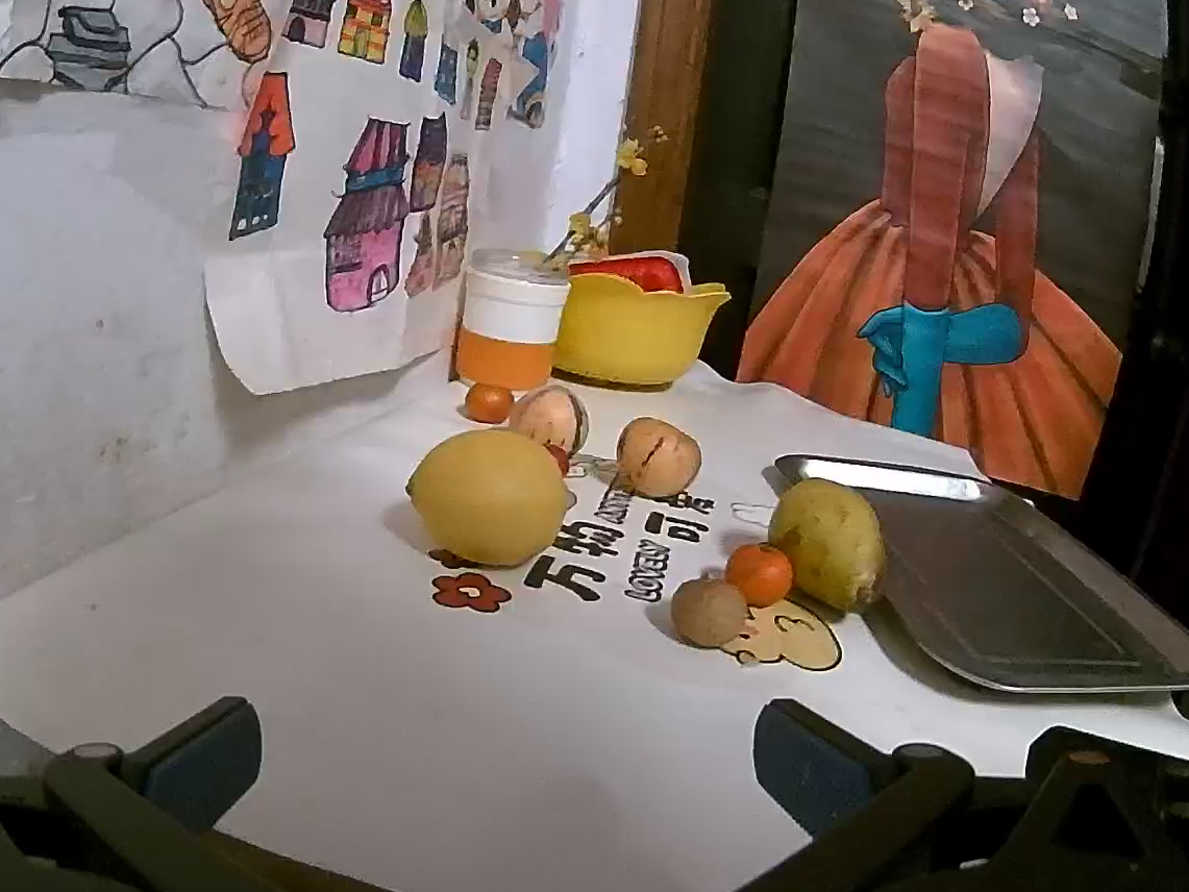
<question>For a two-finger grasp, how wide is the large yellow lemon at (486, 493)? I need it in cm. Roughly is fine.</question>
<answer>6</answer>
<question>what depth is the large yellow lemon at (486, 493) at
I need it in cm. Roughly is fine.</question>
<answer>30</answer>
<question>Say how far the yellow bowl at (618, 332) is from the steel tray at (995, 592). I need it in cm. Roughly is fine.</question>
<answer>38</answer>
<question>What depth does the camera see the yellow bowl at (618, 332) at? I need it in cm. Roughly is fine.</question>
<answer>64</answer>
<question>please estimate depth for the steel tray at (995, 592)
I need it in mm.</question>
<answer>370</answer>
